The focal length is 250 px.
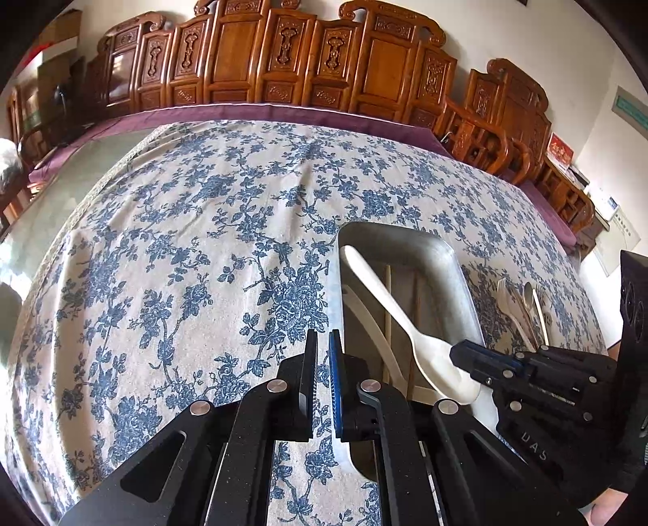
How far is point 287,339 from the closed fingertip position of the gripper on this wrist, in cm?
8.1

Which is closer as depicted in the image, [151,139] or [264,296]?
[264,296]

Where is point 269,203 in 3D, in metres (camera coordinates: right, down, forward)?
(-0.069, -0.092, 0.303)

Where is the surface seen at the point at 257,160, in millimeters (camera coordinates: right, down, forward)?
(-107, -188, 365)

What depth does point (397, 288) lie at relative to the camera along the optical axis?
0.251 meters

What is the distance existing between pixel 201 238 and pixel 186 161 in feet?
0.670

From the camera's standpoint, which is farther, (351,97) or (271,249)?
(351,97)

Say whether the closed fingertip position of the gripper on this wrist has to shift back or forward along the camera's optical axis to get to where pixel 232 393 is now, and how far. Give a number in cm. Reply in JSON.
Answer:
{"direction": "forward", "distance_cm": 3.6}

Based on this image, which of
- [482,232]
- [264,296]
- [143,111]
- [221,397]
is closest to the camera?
[221,397]

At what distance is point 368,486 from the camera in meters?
0.137

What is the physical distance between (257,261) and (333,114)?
92.9cm

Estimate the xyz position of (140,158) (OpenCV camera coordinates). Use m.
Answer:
(-0.343, -0.221, 0.335)

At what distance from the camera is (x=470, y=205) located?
40.8 cm

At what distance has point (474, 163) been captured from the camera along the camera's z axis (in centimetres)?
75.0

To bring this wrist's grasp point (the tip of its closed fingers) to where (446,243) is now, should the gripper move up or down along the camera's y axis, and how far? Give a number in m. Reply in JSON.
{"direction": "up", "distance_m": 0.067}

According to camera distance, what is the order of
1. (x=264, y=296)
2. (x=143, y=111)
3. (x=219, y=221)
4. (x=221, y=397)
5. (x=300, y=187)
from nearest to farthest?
(x=221, y=397), (x=264, y=296), (x=219, y=221), (x=300, y=187), (x=143, y=111)

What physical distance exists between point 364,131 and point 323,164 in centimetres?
57.7

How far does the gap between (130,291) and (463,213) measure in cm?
49.4

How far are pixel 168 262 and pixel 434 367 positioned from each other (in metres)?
0.265

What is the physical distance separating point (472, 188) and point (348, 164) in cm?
29.8

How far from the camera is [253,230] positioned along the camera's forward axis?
0.888ft

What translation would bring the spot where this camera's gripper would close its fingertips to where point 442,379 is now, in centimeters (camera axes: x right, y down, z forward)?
(8.7, 4.1, 2.4)

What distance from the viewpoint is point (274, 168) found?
13.99 inches

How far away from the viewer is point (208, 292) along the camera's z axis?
215 mm

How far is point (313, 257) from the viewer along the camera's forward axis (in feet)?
0.855

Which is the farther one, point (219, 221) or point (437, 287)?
point (219, 221)

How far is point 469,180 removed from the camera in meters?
0.485
